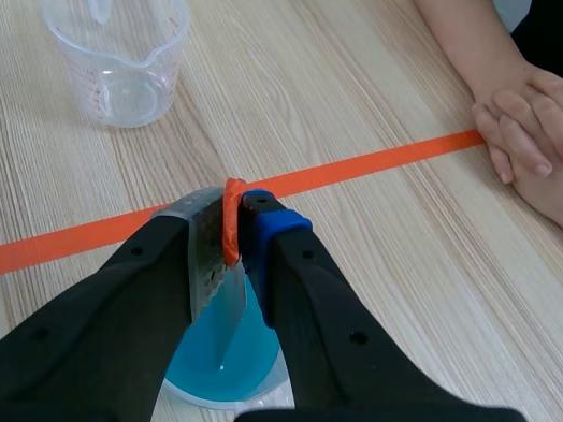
### What's the camera's distance to the spot at pixel (345, 293)? Use m. Reply in plain English.
In camera coordinates, the spot at pixel (345, 293) has a depth of 0.077 metres.

### Compute the norm of the vector from the spot at pixel (179, 409) to the spot at pixel (366, 329). Use m. Reply in plain English.
Straight-line distance, the spot at pixel (179, 409) to the spot at pixel (366, 329): 0.218 metres.

### Of the spot at pixel (179, 409) and the spot at pixel (476, 260), which has the smaller depth? Reply in plain English.
Weighing the spot at pixel (179, 409) against the spot at pixel (476, 260) for camera distance, the nearer is the spot at pixel (179, 409).

### Taking 0.78 metres as the threshold, is the spot at pixel (537, 129) beyond it from the camera?
No

### Tell me the distance from the viewpoint to the spot at pixel (143, 41). Use m. Reply in plain English.
The camera sees the spot at pixel (143, 41) at a depth of 0.345 metres.

### Of the spot at pixel (366, 329) and the spot at pixel (123, 112), which has the smaller depth? Reply in plain English.
Comparing the spot at pixel (366, 329) and the spot at pixel (123, 112), the smaller distance from the camera belongs to the spot at pixel (366, 329).

